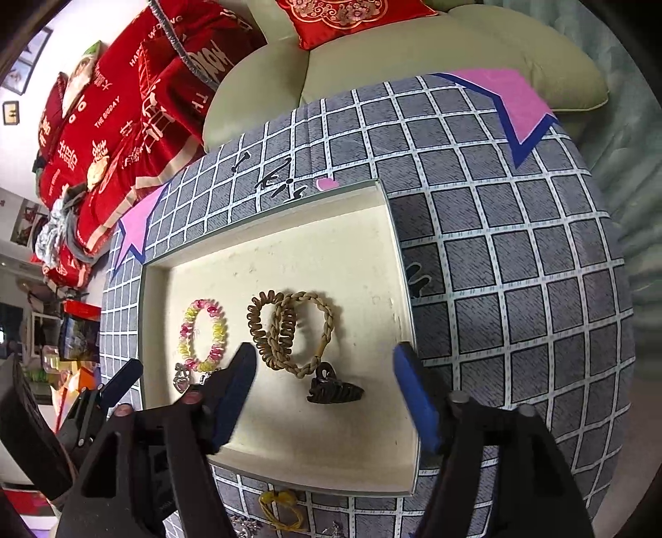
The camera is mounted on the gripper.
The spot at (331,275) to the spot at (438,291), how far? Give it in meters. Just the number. 0.080
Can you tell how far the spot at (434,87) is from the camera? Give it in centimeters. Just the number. 19.1
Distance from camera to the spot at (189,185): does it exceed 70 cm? No
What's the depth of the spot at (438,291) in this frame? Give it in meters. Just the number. 0.162
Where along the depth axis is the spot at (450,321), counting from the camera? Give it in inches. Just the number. 6.1
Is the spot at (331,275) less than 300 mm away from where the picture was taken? Yes
